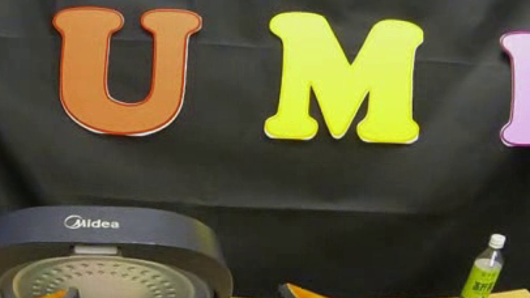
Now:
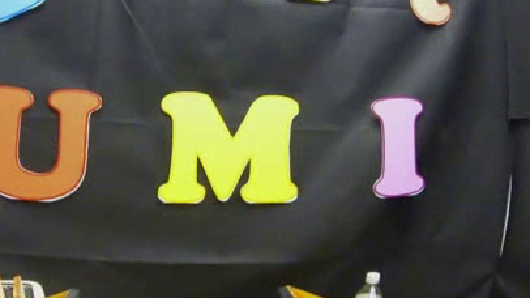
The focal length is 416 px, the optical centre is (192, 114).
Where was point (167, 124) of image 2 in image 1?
[277, 48]
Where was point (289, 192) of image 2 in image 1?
[410, 132]
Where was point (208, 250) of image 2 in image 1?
[319, 194]
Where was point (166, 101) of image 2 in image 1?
[276, 22]
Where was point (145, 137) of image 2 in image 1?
[251, 63]
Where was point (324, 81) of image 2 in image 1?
[450, 8]
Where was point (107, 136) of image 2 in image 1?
[208, 61]
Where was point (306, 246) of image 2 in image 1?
[426, 195]
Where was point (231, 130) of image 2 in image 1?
[349, 56]
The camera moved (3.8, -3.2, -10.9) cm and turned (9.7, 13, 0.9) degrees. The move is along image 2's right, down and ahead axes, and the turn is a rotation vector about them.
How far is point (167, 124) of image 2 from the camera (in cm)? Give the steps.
Match in image 1: (277, 48)
Lens distortion: too large to triangulate
Estimated depth ≈ 93.7 cm
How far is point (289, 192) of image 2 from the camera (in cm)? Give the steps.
Match in image 1: (410, 132)
Lens distortion: too large to triangulate
Estimated depth ≈ 92.7 cm
